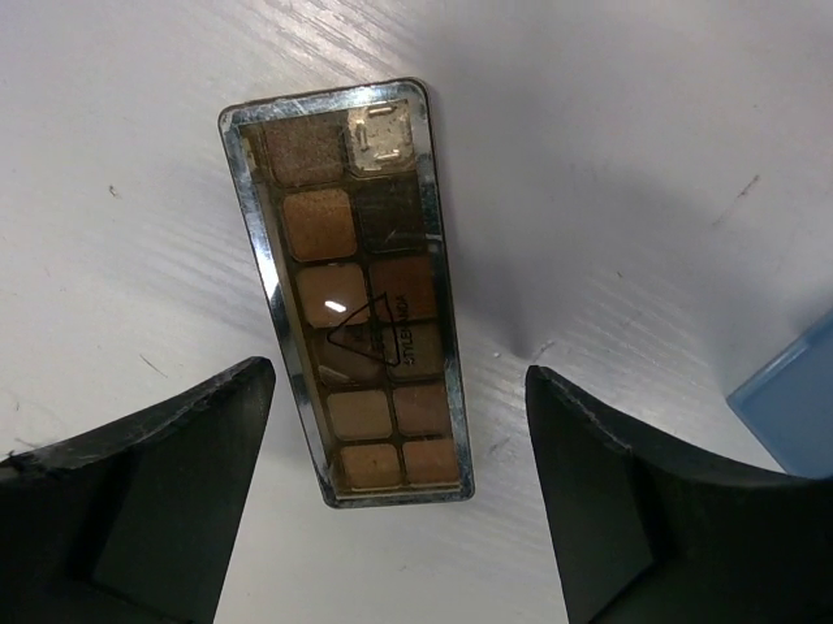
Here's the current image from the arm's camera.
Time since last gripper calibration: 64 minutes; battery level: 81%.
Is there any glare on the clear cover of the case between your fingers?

Yes, there is a small bright reflection on the clear cover.

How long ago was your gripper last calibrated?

My gripper was last calibrated 64 minutes ago.

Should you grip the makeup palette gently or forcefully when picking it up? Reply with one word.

Gently

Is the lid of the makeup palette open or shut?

Shut, with a clear lid

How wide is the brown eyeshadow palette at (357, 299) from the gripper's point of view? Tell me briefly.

For the brown eyeshadow palette at (357, 299), the width is 5.2 cm.

